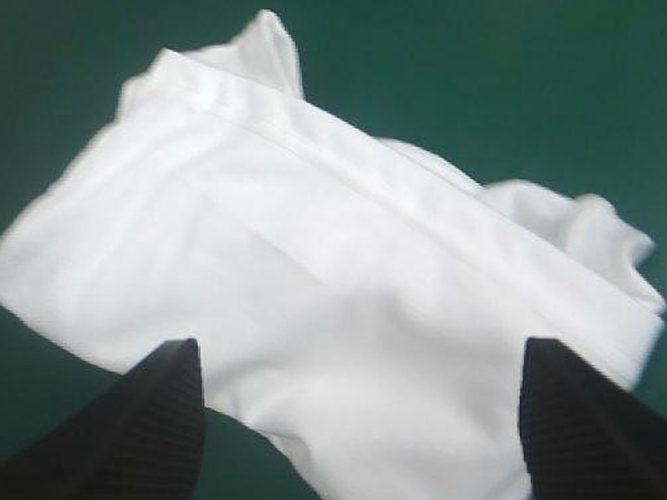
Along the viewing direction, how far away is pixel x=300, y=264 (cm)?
around 28.9 cm
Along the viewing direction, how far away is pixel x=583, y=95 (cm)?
around 26.5 cm
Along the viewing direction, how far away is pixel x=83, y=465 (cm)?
around 8.1 cm
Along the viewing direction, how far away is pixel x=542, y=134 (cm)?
around 27.1 cm
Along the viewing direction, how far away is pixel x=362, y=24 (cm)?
around 32.6 cm
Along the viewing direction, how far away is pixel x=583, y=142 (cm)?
around 26.2 cm
